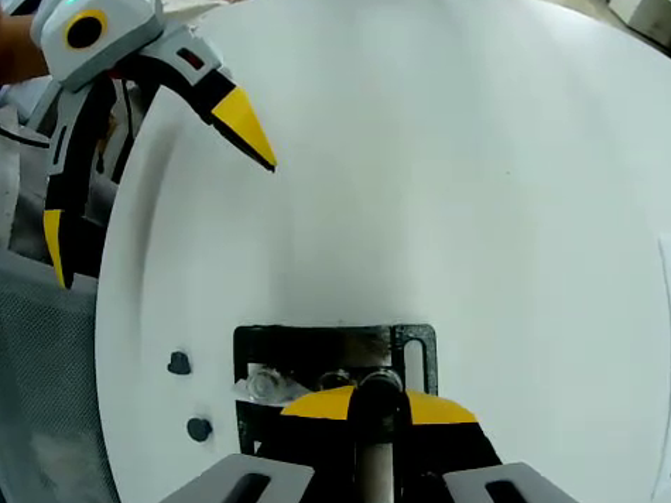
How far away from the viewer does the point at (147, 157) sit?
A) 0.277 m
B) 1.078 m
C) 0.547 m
A
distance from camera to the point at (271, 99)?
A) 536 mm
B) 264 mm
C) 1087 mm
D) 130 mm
B
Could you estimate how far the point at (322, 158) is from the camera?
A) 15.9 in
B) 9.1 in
B
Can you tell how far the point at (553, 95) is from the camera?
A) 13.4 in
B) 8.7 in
B
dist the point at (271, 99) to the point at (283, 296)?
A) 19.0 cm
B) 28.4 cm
A
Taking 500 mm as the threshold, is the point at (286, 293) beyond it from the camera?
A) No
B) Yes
A
